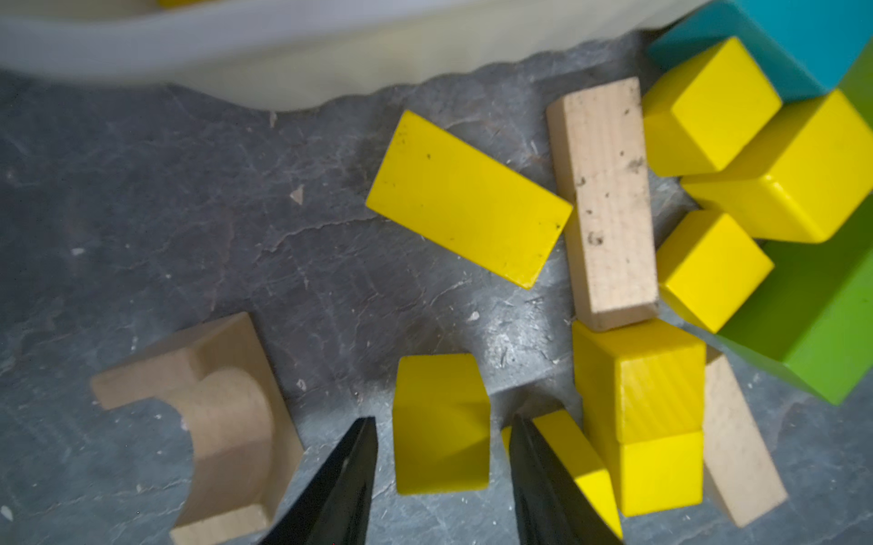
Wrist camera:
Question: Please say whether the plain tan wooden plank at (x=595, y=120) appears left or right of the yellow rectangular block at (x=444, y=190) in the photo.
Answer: right

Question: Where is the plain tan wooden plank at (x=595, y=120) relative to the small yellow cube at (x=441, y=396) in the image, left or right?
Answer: right

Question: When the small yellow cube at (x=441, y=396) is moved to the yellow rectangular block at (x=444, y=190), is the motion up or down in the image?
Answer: up

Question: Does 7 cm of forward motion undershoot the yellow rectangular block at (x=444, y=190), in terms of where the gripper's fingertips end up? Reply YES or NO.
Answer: NO

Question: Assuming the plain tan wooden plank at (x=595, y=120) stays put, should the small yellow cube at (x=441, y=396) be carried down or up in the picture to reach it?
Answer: up

